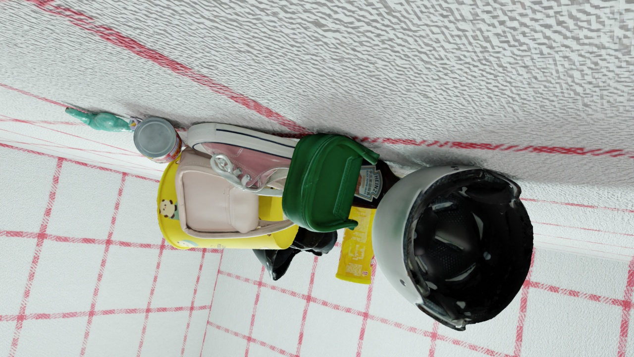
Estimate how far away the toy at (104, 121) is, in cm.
78.5
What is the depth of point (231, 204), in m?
0.775
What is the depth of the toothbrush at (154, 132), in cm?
85.1
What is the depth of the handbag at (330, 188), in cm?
60.7
